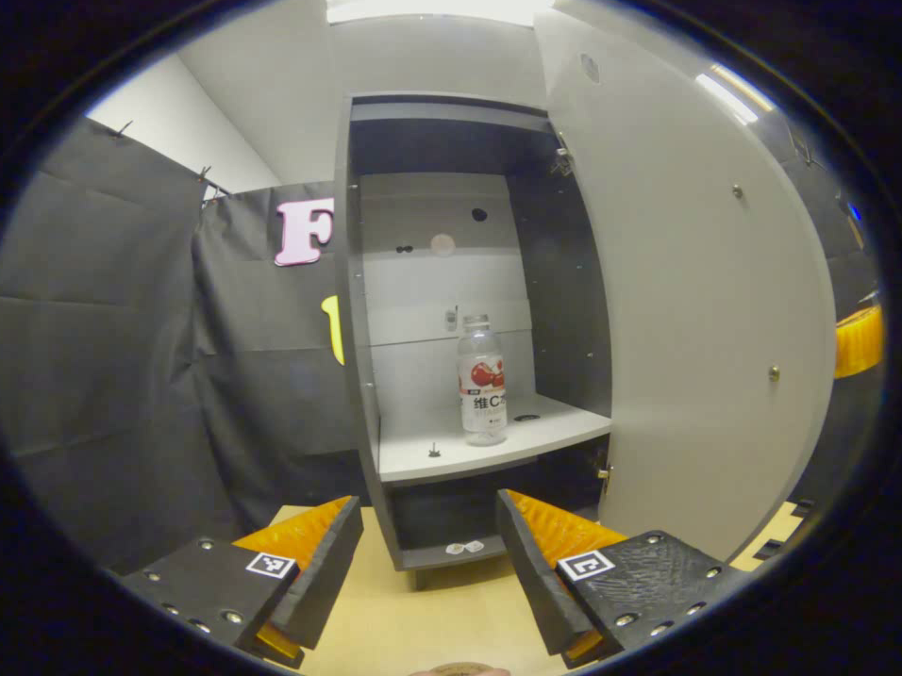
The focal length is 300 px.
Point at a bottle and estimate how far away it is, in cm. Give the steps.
Position in the image: (482, 366)
Endpoints: (458, 382), (503, 378)
Span in pixels = √((503 − 458)² + (382 − 378)²) = 45 px
Physical span ≈ 6.4 cm
Depth = focal length × physical span / span in pixels = 300 × 6.4 / 45 = 42.7 cm
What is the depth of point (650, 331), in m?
0.326
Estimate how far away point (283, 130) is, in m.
1.781
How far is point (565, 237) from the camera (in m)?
0.486
